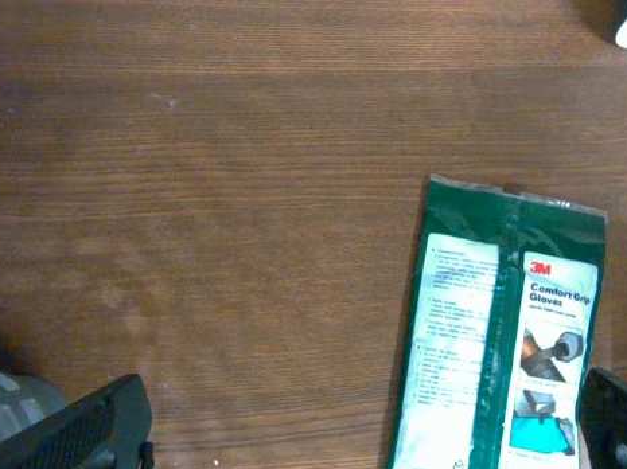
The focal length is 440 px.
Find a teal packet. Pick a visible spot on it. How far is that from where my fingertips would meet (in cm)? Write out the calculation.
Where the fingertips would meet: pixel (362, 397), depth ≈ 9.5 cm
Teal packet: pixel (510, 254), depth ≈ 31.6 cm
Forward = object depth - fingertip depth = 31.6 - 9.5 = 22.1 cm
Right of the fingertips ≈ 10.5 cm
Down from the fingertips ≈ -2.5 cm
Distance = sqrt(forward^2 + right^2 + down^2) = sqrt(22.1^2 + 10.5^2 + (-2.5)^2) = 24.6 cm
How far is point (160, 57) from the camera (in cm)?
32.7
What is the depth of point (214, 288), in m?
0.31
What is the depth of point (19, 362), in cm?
29.0
